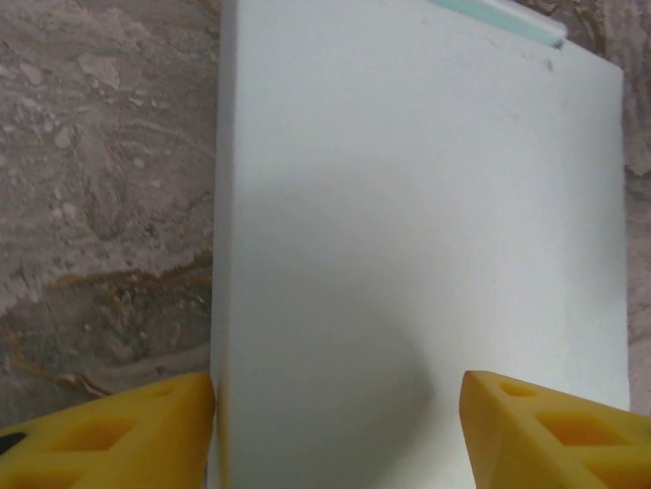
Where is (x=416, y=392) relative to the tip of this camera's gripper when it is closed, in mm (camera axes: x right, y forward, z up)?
(20, 4, -1)

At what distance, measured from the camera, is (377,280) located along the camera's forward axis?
0.309 feet

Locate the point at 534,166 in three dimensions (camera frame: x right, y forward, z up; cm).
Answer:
(6.2, 12.0, 2.4)

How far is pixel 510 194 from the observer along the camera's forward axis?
0.12 m

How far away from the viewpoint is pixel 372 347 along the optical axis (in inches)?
3.64

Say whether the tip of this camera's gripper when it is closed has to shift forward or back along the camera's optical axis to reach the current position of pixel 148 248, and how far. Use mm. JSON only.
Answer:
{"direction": "forward", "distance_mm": 17}

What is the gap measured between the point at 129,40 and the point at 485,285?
11.9 centimetres

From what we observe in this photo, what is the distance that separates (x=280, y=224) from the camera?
0.08 metres

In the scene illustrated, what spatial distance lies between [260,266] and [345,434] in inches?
1.65

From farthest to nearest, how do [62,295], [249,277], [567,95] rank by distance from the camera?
[567,95] > [62,295] > [249,277]

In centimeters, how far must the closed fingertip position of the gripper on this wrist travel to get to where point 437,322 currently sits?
3.1

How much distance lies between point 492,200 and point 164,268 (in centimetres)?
9.4

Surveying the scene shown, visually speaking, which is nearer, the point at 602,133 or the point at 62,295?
the point at 62,295

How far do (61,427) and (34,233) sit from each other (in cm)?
5.5

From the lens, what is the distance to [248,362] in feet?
0.26

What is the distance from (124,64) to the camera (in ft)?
0.36

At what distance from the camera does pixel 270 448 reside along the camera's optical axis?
8.1 centimetres

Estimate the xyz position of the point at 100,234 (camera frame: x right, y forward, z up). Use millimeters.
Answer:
(-61, 105, 3)

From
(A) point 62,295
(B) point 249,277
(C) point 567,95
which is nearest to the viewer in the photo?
(B) point 249,277

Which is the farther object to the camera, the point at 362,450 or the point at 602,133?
the point at 602,133

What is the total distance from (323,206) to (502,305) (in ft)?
0.20

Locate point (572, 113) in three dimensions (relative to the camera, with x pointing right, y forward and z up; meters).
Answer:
(0.079, 0.129, 0.043)

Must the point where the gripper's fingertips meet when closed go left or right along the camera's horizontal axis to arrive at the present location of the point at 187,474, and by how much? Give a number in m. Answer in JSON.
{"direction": "left", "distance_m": 0.030}

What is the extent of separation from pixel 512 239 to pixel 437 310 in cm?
3.3

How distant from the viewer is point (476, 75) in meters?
0.11

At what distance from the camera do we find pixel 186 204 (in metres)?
0.12

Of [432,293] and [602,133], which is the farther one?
[602,133]
